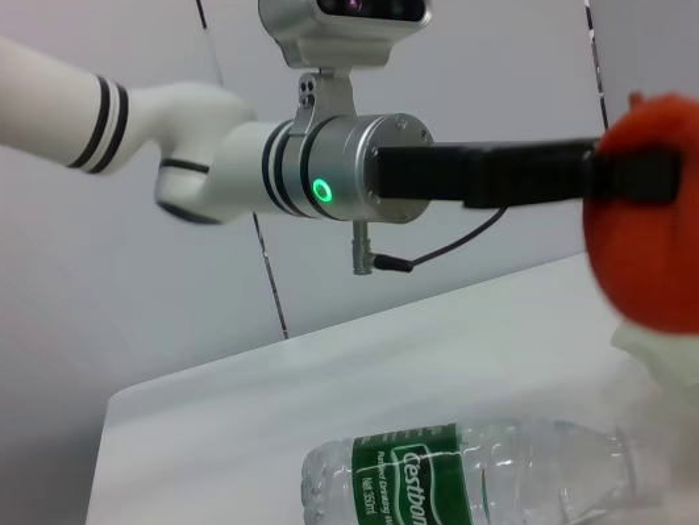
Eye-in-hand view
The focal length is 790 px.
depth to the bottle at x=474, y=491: 0.381 m.
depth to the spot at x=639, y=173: 0.309 m.
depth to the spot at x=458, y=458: 0.388 m.
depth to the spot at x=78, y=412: 0.835 m.
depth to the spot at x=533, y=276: 0.874 m.
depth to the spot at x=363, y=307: 0.893 m.
